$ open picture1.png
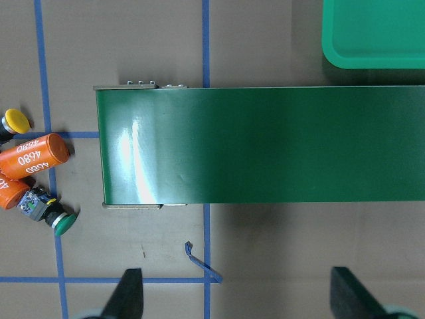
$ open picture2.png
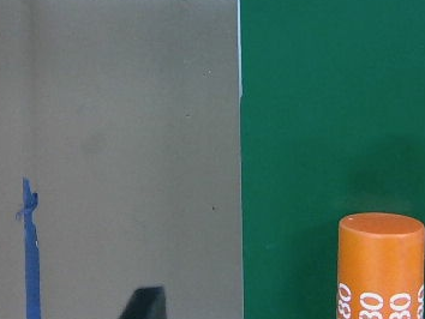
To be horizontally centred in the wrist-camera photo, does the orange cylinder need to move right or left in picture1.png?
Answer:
Right.
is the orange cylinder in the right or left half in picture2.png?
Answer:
Right.
